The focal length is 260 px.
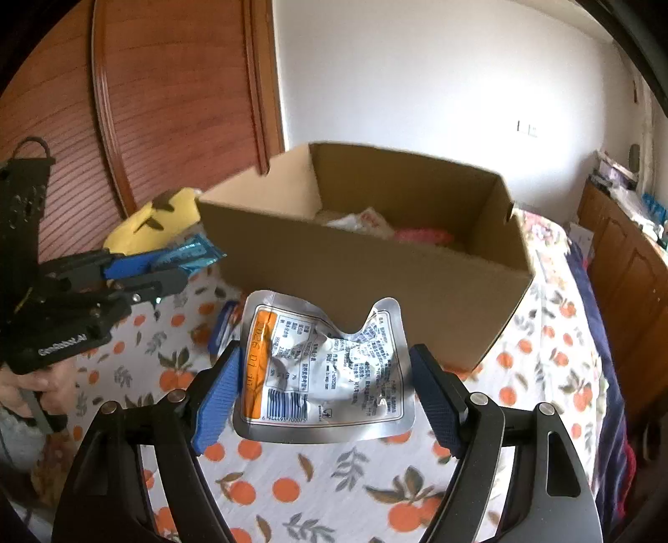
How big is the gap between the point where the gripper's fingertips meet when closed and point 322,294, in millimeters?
95

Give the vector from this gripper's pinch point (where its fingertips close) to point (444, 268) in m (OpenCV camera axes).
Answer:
(0.070, -0.042, 0.016)

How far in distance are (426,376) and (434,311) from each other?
0.303 ft

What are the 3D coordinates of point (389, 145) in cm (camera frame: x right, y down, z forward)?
(47.2, -99.2, 172.1)

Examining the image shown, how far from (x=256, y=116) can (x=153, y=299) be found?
1.126 m

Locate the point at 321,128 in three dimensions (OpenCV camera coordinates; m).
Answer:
(-0.048, -1.214, 1.859)

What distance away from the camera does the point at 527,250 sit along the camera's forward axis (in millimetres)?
137

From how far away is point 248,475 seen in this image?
0.144 meters

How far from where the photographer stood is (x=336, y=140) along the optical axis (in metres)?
1.882

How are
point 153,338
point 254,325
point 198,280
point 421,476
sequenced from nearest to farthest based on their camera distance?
point 254,325
point 421,476
point 153,338
point 198,280

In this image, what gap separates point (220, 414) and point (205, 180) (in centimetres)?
97.2

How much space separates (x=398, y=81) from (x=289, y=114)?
971mm

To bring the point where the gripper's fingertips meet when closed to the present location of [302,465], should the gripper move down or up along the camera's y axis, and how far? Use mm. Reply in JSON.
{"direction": "down", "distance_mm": 104}

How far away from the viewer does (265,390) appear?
9.3 centimetres

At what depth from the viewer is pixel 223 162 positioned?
0.901 metres

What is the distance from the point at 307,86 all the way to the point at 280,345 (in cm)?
218.9

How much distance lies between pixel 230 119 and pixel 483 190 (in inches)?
38.40

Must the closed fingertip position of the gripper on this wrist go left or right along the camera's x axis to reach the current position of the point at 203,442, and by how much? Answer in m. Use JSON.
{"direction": "left", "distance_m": 0.039}

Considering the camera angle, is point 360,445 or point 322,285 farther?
point 322,285

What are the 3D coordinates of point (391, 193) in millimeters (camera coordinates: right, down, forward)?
(97, -126, 365)

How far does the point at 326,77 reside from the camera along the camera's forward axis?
5.055 ft

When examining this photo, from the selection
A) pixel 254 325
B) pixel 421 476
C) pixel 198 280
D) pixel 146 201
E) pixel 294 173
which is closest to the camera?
pixel 254 325

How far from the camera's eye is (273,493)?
0.134m

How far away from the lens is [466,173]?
11.36 inches

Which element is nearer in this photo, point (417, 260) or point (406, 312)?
point (417, 260)

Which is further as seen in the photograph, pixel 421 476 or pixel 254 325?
pixel 421 476

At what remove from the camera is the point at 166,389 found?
19.6 centimetres
